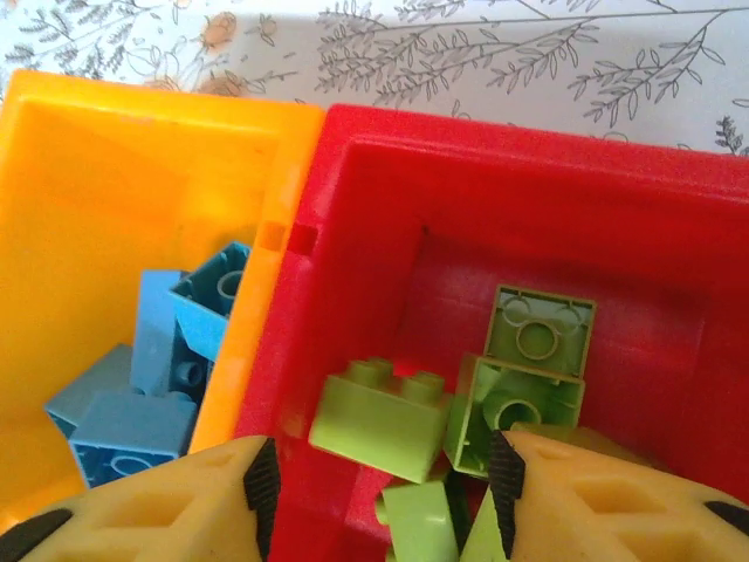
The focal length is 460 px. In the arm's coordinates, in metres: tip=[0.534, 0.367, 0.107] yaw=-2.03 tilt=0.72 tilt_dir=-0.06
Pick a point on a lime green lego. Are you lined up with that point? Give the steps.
Lime green lego: at (380, 420)
Where the gripper would land, going straight down: (426, 433)
Error right in the image: about -0.012 m
Error up in the image: about 0.003 m
Image right, in the arm's axes = (cos(yaw), sin(yaw)) = (cos(-2.03), sin(-2.03)) = (-0.443, -0.896)
Image up, in the arm's axes = (-sin(yaw), cos(yaw)) = (0.896, -0.443)
Move = error right * image right + error up * image up = -0.012 * (-0.443, -0.896) + 0.003 * (0.896, -0.443) = (0.008, 0.009) m
Goal = tip + move = (0.534, 0.367) + (0.008, 0.009) = (0.542, 0.376) m
Distance to move = sqrt(0.008^2 + 0.009^2) = 0.012 m
Lined up (within 0.02 m)? 0.012 < 0.02, so yes
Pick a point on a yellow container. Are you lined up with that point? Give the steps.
Yellow container: at (125, 180)
Where the gripper would land, going straight down: (426, 433)
Error right in the image: about -0.114 m
Error up in the image: about 0.093 m
Image right, in the arm's axes = (cos(yaw), sin(yaw)) = (cos(-2.03), sin(-2.03)) = (-0.443, -0.896)
Image up, in the arm's axes = (-sin(yaw), cos(yaw)) = (0.896, -0.443)
Move = error right * image right + error up * image up = -0.114 * (-0.443, -0.896) + 0.093 * (0.896, -0.443) = (0.134, 0.061) m
Goal = tip + move = (0.534, 0.367) + (0.134, 0.061) = (0.668, 0.428) m
Distance to move = sqrt(0.134^2 + 0.061^2) = 0.147 m
Lined up (within 0.02 m)? 0.147 >= 0.02, so no
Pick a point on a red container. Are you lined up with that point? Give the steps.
Red container: at (427, 211)
Where the gripper would land, going straight down: (426, 433)
Error right in the image: about 0.002 m
Error up in the image: about 0.068 m
Image right, in the arm's axes = (cos(yaw), sin(yaw)) = (cos(-2.03), sin(-2.03)) = (-0.443, -0.896)
Image up, in the arm's axes = (-sin(yaw), cos(yaw)) = (0.896, -0.443)
Move = error right * image right + error up * image up = 0.002 * (-0.443, -0.896) + 0.068 * (0.896, -0.443) = (0.060, -0.032) m
Goal = tip + move = (0.534, 0.367) + (0.060, -0.032) = (0.594, 0.335) m
Distance to move = sqrt(0.060^2 + (-0.032)^2) = 0.068 m
Lined up (within 0.02 m)? 0.068 >= 0.02, so no
